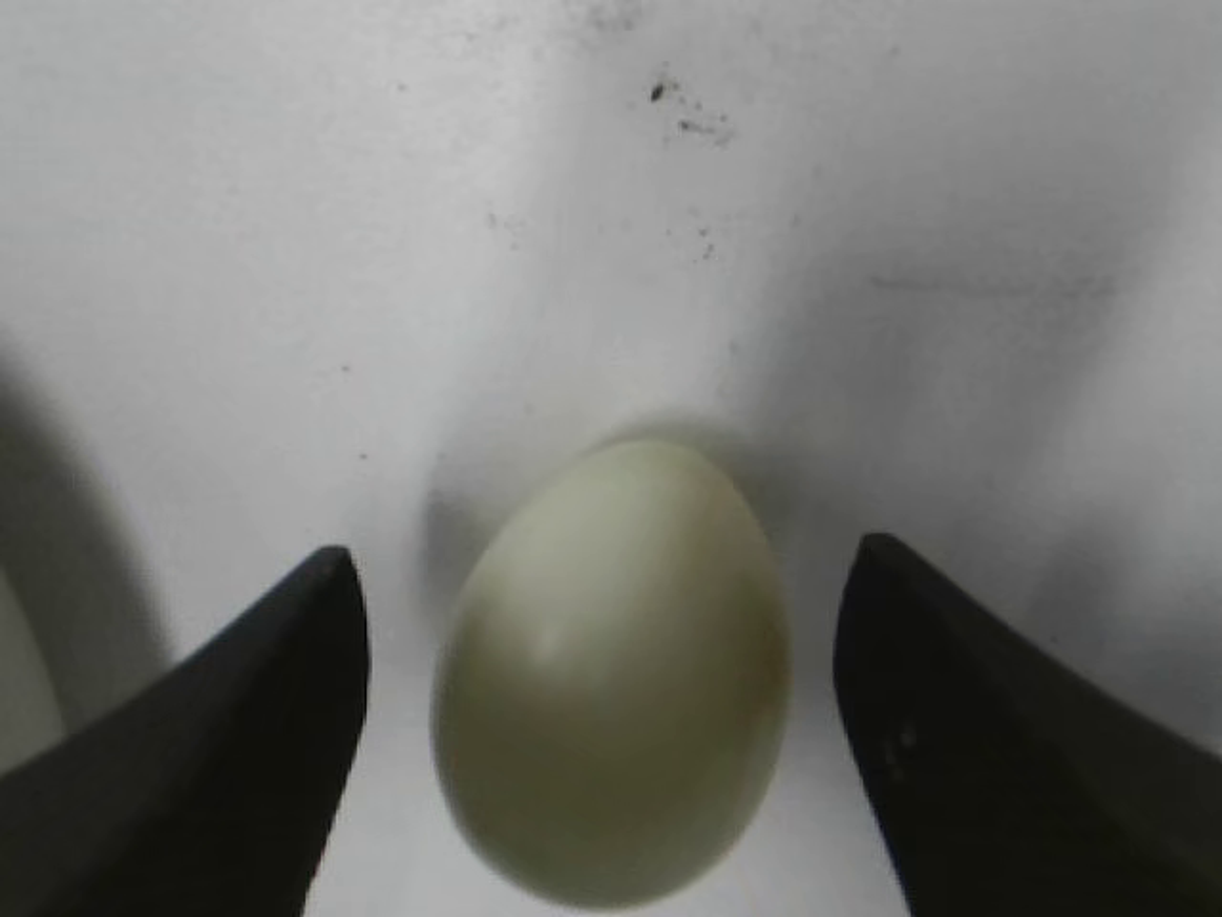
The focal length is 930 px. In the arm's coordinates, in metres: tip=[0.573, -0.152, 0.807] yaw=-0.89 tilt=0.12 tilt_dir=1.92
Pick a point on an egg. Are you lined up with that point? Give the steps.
Egg: at (611, 667)
Going straight down, the gripper lands at: (606, 620)
Error right in the picture: about 0.002 m
Error up in the picture: about 0.004 m
Picture right, in the arm's axes = (cos(yaw), sin(yaw)) = (cos(-0.89), sin(-0.89)) = (0.629, -0.777)
Picture up, in the arm's axes = (-sin(yaw), cos(yaw)) = (0.777, 0.629)
Move = error right * picture right + error up * picture up = 0.002 * (0.629, -0.777) + 0.004 * (0.777, 0.629) = (0.004, 0.001) m
New position = tip + move = (0.573, -0.152) + (0.004, 0.001) = (0.577, -0.151) m
Distance to move = sqrt(0.004^2 + 0.001^2) = 0.004 m
Lined up (within 0.02 m)? 0.004 < 0.02, so yes
